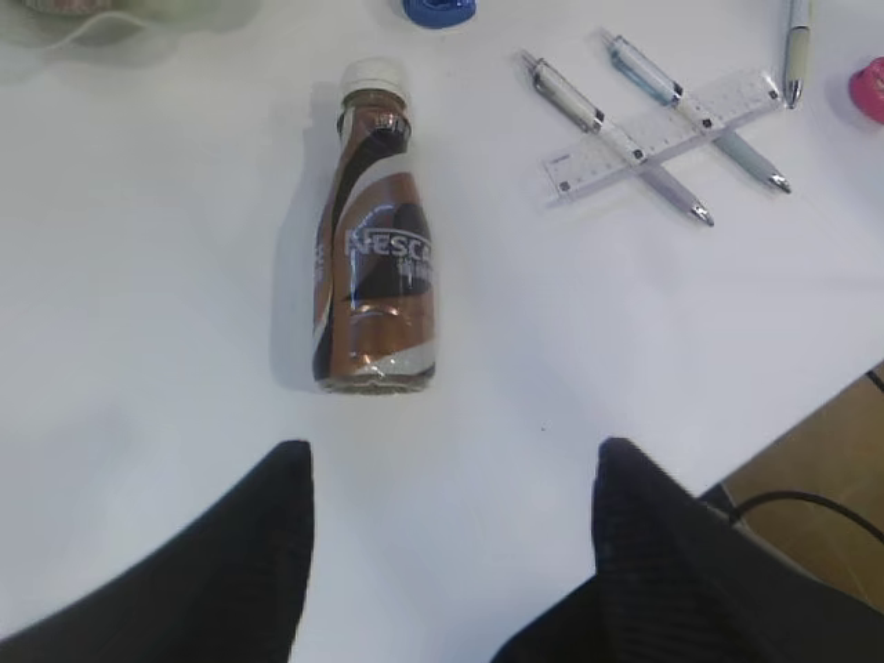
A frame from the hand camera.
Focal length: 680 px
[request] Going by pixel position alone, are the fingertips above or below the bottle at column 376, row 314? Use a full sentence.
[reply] In the camera image, the fingertips are below the bottle at column 376, row 314.
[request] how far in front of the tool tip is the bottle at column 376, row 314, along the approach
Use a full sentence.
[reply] Looking down the gripper's axis, the fingertips are behind the bottle at column 376, row 314 by 177 millimetres.
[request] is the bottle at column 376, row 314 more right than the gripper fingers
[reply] No
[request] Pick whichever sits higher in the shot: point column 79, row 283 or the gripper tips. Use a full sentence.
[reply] In the shot, point column 79, row 283 appears higher than the gripper tips.
